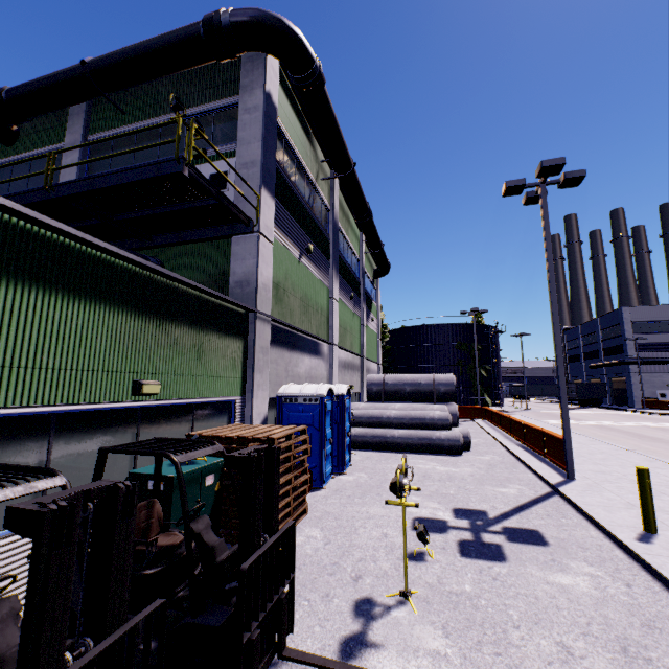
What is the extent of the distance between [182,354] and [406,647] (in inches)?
243

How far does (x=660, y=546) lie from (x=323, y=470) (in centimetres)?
711

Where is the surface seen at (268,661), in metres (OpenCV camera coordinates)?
(-0.67, 3.30, 3.38)

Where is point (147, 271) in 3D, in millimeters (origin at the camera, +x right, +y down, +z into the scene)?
(-3556, -1205, 6375)

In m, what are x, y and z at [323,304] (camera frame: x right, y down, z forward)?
(-0.55, -1.50, 16.81)

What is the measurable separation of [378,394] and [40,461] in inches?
724

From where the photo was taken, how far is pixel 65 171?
1322cm

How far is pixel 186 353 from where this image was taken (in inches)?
288

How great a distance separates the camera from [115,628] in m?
2.21

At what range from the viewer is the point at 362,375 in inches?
979

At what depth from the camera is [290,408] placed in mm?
10156

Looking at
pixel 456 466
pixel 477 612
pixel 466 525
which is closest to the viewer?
pixel 477 612

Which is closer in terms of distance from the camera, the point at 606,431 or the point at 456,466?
the point at 456,466

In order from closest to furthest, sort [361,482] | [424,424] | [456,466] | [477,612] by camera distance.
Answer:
[477,612]
[361,482]
[456,466]
[424,424]

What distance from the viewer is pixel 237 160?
35.7ft

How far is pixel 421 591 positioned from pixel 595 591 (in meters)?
2.51

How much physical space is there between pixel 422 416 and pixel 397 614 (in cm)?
1175

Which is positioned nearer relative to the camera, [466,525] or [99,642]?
[99,642]

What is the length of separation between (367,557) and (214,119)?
13868 millimetres

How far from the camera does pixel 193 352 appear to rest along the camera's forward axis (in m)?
7.55

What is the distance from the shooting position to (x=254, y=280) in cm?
1003

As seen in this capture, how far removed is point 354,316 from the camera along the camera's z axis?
23688mm

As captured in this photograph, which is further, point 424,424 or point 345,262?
point 345,262
